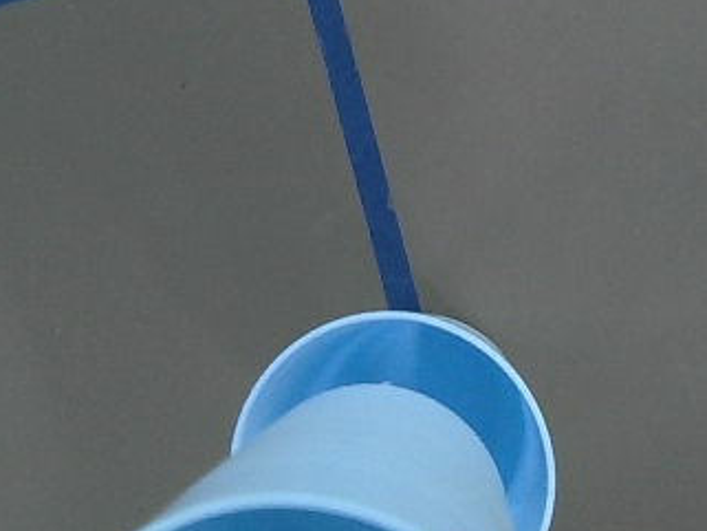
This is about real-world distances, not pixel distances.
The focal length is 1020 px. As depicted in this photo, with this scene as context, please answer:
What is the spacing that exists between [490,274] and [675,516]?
0.094m

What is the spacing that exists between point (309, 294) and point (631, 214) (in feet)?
0.344

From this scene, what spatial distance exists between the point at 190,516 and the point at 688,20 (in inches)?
8.65

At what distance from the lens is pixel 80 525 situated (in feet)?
1.144

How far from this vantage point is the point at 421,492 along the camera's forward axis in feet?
0.562

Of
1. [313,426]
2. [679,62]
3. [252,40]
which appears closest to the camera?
[313,426]

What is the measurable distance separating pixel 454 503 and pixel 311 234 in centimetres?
16.3

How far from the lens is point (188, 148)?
13.12 inches

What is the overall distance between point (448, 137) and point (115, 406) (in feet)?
0.454

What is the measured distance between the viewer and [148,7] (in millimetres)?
332

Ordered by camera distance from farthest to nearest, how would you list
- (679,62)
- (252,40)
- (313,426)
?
(252,40)
(679,62)
(313,426)

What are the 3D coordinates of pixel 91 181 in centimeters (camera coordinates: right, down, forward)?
(-8.5, -2.8, 34.0)

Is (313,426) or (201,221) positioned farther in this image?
(201,221)

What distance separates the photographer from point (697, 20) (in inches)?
11.88

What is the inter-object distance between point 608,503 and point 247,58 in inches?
7.12

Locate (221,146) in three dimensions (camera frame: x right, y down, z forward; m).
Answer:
(-0.042, -0.039, 0.331)

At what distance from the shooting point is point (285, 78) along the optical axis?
1.070 ft

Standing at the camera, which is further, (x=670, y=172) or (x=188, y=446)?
(x=188, y=446)

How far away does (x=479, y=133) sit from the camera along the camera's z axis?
31.6 cm

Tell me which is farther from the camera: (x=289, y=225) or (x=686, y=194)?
(x=289, y=225)

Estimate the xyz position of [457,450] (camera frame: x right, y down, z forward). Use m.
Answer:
(0.020, 0.036, 0.201)

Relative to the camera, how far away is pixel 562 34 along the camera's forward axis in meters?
0.309

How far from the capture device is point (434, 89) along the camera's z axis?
0.318m
